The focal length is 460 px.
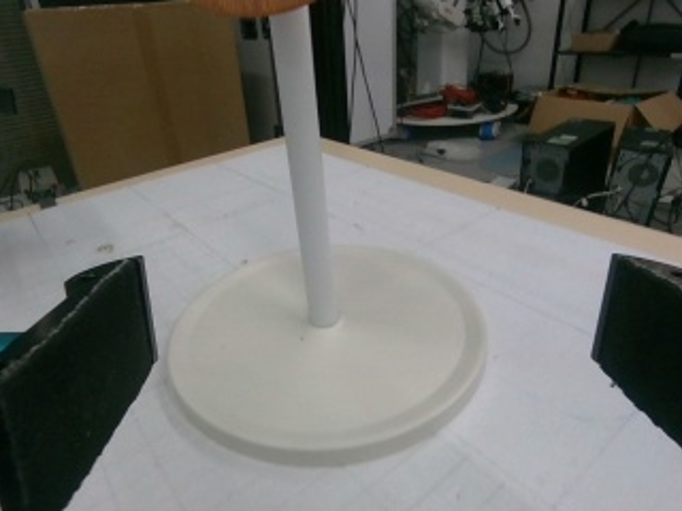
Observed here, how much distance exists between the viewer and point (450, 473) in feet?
0.72

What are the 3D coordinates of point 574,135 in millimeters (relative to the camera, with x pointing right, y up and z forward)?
(813, 421, 1641)

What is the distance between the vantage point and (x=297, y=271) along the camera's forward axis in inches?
14.43

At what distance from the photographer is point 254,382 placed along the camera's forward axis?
0.863 feet

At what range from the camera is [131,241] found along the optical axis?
467 millimetres

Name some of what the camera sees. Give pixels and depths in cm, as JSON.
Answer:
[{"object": "pole", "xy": [305, 160], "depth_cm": 25.1}]

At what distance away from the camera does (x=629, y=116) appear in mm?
2188

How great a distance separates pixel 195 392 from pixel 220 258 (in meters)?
0.18

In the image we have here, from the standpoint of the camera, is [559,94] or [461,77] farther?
[461,77]

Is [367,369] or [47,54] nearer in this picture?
[367,369]

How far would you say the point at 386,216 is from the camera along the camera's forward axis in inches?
18.76

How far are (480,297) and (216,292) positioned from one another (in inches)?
7.72

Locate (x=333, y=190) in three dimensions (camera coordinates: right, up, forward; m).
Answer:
(-0.009, 0.077, 0.552)

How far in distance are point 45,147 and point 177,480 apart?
276.4 cm

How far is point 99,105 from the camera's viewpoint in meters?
1.73

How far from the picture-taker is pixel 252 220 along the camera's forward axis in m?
0.49

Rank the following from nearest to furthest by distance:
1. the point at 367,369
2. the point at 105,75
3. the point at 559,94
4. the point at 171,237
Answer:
the point at 367,369, the point at 171,237, the point at 105,75, the point at 559,94

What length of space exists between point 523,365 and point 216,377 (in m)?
0.18
